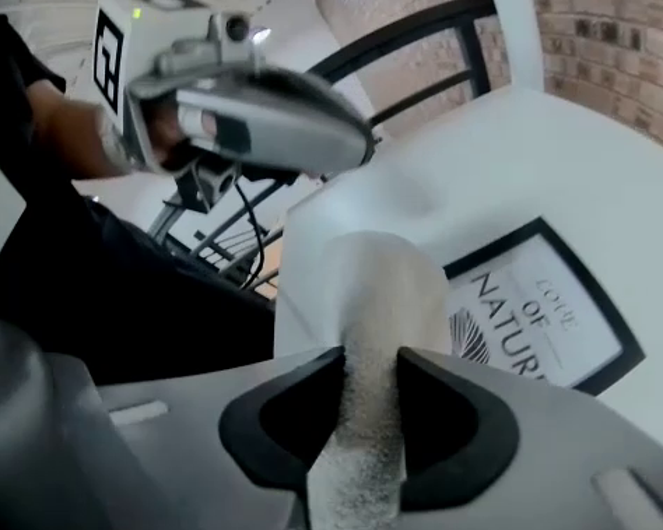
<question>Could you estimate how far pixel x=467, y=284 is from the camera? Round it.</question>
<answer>Roughly 0.16 m</answer>
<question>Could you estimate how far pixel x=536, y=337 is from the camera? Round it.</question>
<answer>Roughly 0.11 m</answer>
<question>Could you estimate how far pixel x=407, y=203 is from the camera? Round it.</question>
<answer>Roughly 0.27 m</answer>
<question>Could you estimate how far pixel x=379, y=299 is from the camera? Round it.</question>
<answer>Roughly 0.11 m</answer>
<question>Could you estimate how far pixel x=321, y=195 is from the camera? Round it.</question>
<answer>Roughly 0.42 m</answer>
